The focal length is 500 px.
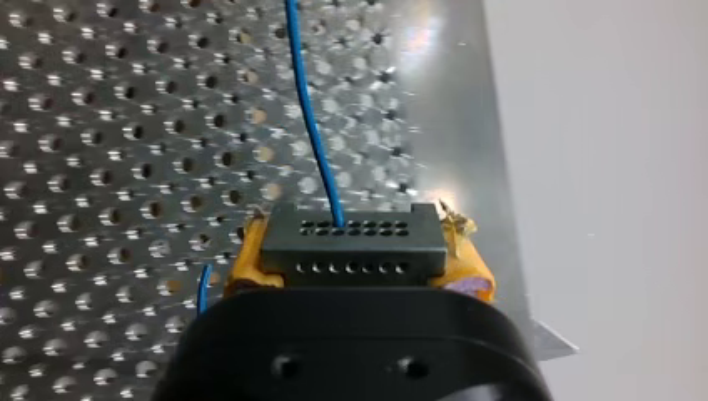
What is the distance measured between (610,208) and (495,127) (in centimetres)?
9.4

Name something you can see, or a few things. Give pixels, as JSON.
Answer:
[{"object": "black connector", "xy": [351, 243]}, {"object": "blue cable", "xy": [308, 107]}]

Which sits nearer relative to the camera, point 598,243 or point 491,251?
point 491,251

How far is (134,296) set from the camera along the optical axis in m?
0.257

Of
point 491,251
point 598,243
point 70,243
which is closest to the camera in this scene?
point 70,243

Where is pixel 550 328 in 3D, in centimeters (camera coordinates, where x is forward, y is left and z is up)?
(31.0, -12.2, -7.5)

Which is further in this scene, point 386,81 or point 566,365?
point 566,365

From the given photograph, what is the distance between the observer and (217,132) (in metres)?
0.258

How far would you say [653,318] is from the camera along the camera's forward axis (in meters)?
0.322

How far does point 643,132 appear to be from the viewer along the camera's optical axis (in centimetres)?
30.7

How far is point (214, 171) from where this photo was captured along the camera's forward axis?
0.259 meters

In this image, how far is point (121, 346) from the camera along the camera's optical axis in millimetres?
258

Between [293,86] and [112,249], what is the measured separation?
0.124 metres

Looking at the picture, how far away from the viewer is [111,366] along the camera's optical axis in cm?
25.8

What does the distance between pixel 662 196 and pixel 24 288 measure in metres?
0.365

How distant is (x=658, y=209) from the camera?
0.314 m

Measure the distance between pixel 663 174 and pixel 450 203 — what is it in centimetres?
14.3

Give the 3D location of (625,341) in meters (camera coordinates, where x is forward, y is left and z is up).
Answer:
(0.320, -0.174, -0.086)
